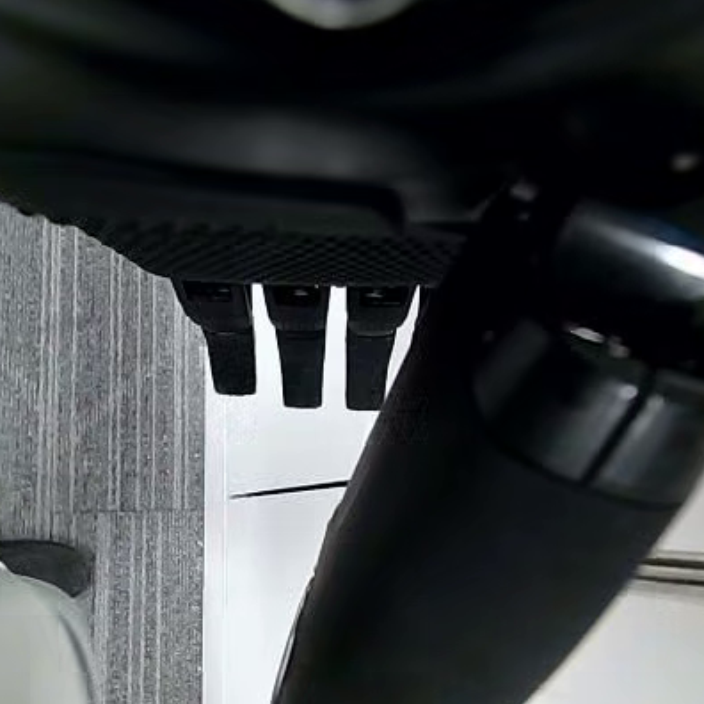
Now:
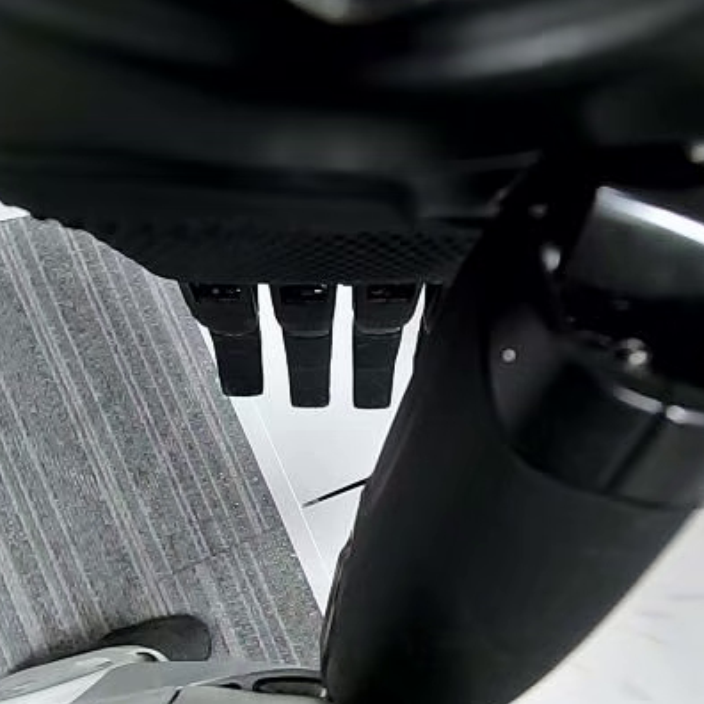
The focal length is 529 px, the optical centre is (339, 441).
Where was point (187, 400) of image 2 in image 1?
[163, 354]
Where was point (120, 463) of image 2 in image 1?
[69, 383]
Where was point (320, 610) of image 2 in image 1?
[203, 607]
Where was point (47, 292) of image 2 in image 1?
hidden
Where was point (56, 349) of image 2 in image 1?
[57, 250]
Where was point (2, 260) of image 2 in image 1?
hidden
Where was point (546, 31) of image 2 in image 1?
moved
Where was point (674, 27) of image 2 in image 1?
on the gripper
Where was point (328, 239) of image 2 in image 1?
on the gripper
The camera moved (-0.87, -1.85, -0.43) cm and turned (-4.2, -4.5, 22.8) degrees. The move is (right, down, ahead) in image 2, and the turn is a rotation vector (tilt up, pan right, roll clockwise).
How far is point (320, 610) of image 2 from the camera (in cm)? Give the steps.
Match in image 1: (203, 607)
Lens distortion: small
Without the rotation = (203, 607) rotated by (4.2, 4.5, -22.8) degrees = (312, 595)
Parallax in y = 595 - 610 = -15 px
Pixels from centre = 595 - 441 = 154 px
Depth = (focal length * move down - pixels from centre * move ahead) / parallax = (529 * (-1.85) - 154 * (-0.43)) / (-15) = (-978.65 - (-66.22)) / (-15) = -912.43 / (-15) = 60.8 cm
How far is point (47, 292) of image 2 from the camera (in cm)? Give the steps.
Match in image 1: hidden, so can't triangulate
Depth ~ 57.6 cm
